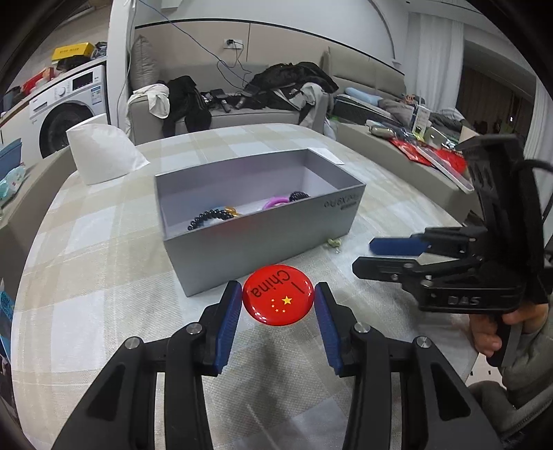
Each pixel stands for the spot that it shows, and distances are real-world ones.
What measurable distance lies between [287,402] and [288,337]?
0.049 metres

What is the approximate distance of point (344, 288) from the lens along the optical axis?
178 millimetres

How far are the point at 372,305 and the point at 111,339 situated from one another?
219mm

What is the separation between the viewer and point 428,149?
40.1cm

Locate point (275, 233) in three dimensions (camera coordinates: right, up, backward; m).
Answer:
(-0.001, 0.002, -0.164)

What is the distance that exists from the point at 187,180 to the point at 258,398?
0.642 feet

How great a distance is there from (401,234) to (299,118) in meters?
1.372

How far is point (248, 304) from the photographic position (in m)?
0.116

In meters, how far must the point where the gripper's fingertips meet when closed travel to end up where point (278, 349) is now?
0.044

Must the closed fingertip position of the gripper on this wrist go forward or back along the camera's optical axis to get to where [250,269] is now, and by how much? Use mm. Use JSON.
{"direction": "forward", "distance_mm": 46}

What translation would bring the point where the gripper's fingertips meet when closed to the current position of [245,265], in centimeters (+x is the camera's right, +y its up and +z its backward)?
(-2.5, 1.2, -3.8)

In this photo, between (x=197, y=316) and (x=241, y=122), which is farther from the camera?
(x=241, y=122)

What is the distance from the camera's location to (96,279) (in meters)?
0.151

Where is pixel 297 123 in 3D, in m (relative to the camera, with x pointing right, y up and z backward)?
(0.146, 0.793, -1.347)

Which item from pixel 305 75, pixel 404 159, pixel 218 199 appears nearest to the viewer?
pixel 218 199

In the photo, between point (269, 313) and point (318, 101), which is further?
point (318, 101)

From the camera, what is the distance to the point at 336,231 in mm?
213

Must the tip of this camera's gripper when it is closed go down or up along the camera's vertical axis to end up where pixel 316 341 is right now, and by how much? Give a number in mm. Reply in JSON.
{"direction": "down", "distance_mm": 41}

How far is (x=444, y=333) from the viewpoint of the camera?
0.139 meters

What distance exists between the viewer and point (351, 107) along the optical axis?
5.651ft

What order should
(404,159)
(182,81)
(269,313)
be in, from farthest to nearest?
(182,81) → (404,159) → (269,313)

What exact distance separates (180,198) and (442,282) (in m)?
0.233

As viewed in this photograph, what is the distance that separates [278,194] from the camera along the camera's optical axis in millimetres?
270

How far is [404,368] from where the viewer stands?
0.200ft

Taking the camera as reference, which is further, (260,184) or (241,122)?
(241,122)

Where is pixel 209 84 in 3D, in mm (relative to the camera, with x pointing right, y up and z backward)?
(-532, 1208, -1316)

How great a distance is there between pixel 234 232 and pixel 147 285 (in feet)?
0.323
